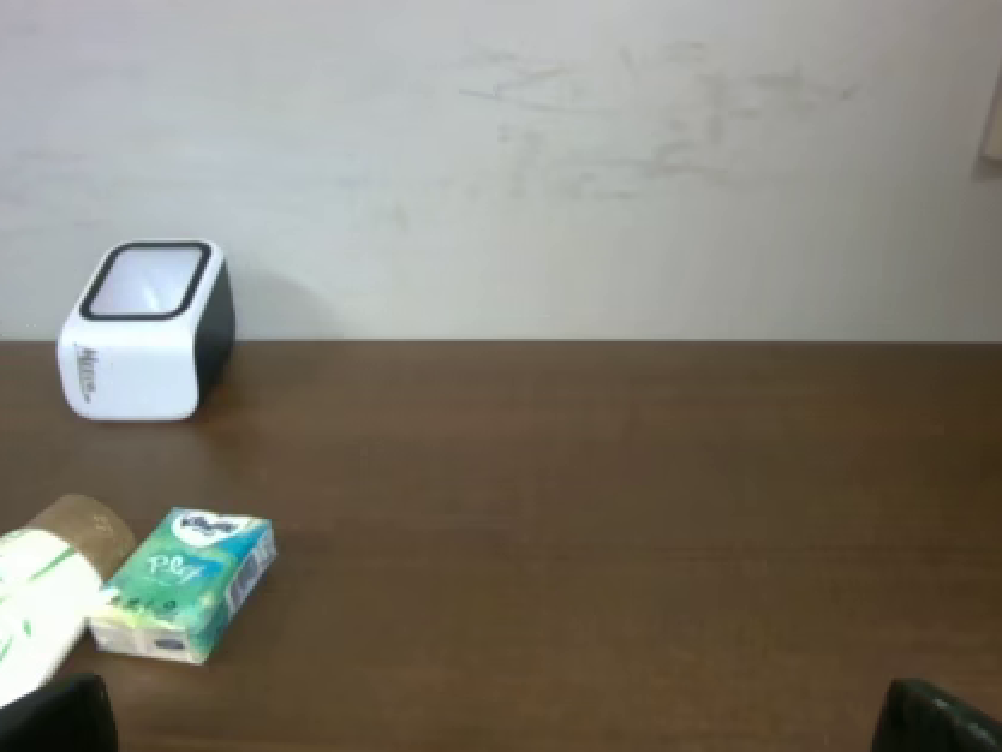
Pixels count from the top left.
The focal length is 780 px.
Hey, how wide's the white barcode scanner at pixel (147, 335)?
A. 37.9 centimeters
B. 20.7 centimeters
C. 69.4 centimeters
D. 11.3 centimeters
D
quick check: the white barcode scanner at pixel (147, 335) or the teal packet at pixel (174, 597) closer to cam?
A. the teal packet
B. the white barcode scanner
A
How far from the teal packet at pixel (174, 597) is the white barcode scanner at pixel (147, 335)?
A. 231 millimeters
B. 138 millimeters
A
